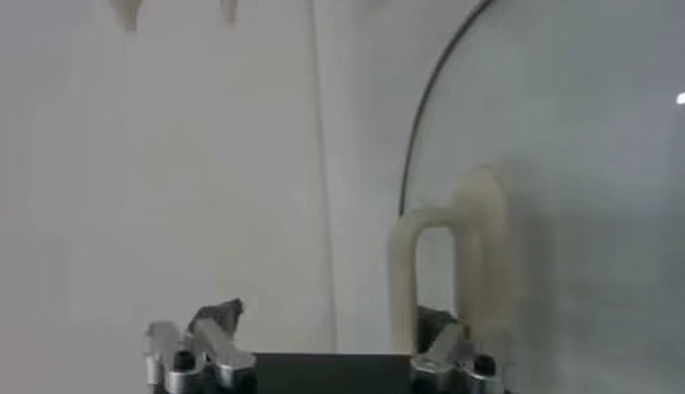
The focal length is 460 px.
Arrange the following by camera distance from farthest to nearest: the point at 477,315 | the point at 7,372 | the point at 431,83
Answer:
the point at 7,372 → the point at 431,83 → the point at 477,315

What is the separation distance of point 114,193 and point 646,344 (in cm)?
52.3

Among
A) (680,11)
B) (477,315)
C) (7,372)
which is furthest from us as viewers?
(7,372)

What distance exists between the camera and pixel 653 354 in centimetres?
16.8

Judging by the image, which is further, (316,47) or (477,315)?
(316,47)

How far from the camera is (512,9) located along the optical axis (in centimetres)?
22.1

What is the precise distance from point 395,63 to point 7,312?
509 mm

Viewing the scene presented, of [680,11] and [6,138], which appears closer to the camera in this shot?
[680,11]

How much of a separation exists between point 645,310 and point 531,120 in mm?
90

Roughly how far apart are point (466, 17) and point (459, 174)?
87mm

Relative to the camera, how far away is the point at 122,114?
1.737ft

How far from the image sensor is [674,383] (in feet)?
0.53

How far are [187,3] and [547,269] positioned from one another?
0.52 m

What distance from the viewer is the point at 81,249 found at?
513 mm

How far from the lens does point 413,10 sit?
31.2 cm

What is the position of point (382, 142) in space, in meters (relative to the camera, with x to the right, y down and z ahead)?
(0.032, -0.045, 0.384)

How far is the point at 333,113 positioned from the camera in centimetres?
50.9

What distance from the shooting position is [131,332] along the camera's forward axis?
520 mm

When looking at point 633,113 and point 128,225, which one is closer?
point 633,113

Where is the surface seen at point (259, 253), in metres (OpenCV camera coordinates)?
(-0.103, 0.069, 0.558)

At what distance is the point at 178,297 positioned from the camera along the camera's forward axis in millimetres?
534

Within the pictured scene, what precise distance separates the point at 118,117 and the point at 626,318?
0.53m

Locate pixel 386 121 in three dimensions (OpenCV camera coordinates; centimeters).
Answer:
(3.4, -6.1, 37.4)
